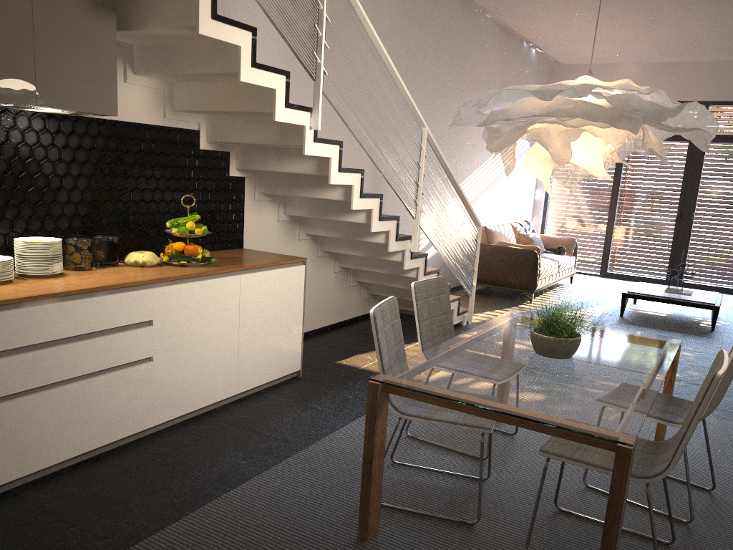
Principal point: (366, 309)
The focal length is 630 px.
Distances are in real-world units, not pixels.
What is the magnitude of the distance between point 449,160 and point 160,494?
19.5ft

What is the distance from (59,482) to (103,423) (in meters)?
0.36

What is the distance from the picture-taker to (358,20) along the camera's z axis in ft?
13.1

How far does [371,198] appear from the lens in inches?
181

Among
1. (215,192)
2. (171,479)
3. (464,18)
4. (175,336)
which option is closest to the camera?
(171,479)

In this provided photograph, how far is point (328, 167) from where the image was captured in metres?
4.12

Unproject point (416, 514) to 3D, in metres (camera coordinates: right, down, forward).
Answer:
(0.23, 0.93, 2.89)

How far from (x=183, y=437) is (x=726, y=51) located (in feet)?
29.1

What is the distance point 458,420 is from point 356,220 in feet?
7.73

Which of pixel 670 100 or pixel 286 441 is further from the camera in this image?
pixel 286 441

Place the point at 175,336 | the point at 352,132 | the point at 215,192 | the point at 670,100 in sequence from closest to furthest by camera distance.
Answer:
the point at 670,100 < the point at 175,336 < the point at 352,132 < the point at 215,192

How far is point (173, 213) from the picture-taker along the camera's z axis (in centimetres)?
417

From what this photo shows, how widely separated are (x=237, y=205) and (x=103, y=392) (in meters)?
1.93

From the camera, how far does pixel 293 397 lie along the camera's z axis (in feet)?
14.0

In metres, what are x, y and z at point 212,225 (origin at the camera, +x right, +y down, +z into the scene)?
(-1.09, -0.60, 4.49)

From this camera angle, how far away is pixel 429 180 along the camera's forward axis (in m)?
5.27

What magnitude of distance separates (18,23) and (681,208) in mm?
9884

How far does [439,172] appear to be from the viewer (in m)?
5.41

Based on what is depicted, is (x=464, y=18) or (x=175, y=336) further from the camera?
(x=464, y=18)

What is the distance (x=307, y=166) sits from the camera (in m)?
4.26

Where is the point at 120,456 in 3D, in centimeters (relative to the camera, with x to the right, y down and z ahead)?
(-127, 76, 327)

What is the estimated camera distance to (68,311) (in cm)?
296

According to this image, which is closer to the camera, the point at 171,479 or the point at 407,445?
the point at 171,479
